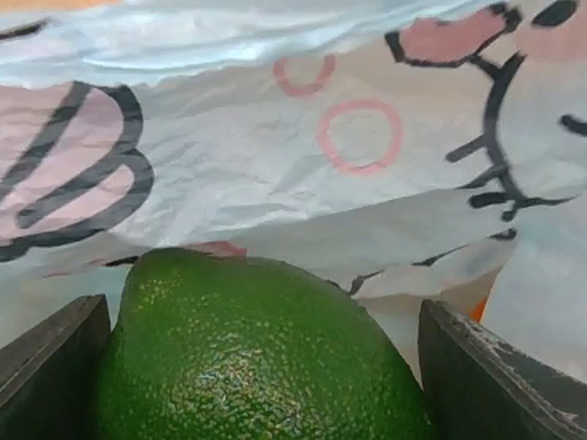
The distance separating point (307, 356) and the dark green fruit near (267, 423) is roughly 1.2 cm.
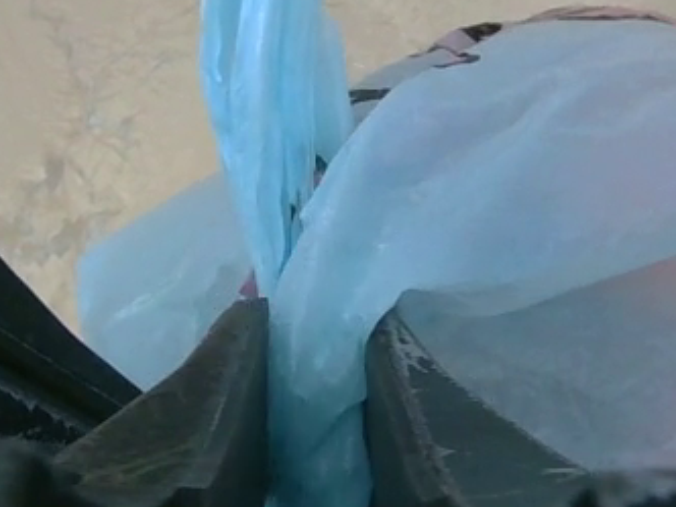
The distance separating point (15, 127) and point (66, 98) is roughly 3.9 cm.
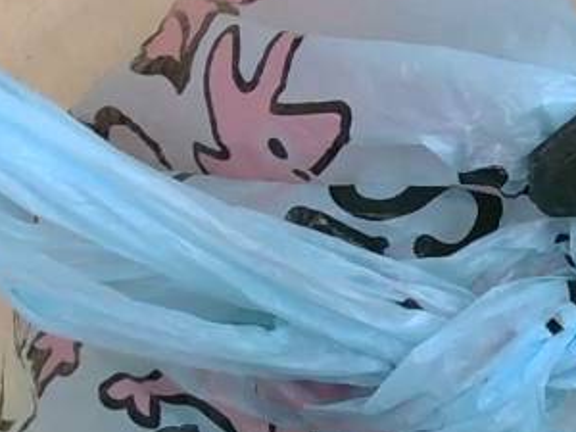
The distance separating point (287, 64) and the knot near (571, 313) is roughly 7.2 cm.
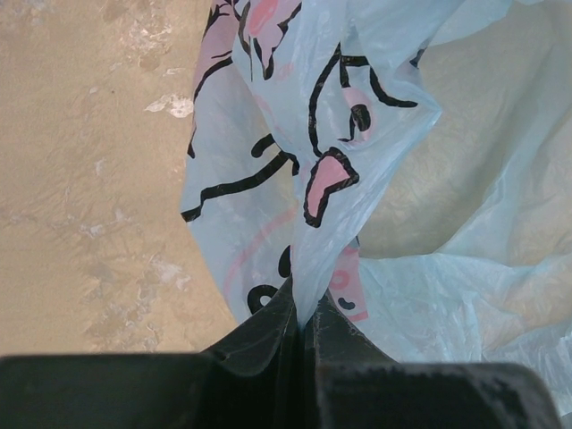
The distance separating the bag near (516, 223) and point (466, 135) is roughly 7.0 cm.
